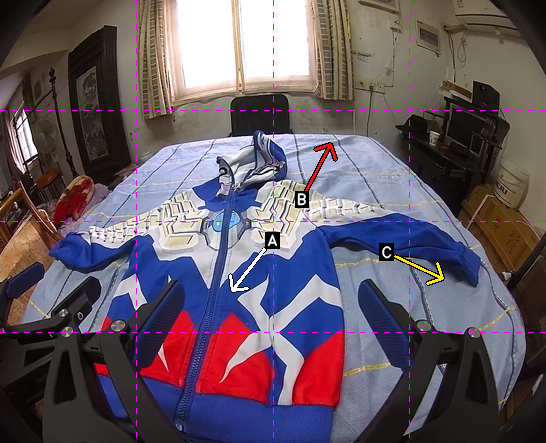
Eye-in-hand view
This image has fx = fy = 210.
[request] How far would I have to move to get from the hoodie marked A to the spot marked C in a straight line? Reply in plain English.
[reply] 313 millimetres or so.
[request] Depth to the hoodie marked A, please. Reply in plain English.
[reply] 251 millimetres from the camera.
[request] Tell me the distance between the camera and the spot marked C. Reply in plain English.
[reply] Maybe 235 millimetres.
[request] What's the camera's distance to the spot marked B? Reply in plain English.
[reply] Its depth is about 695 millimetres.
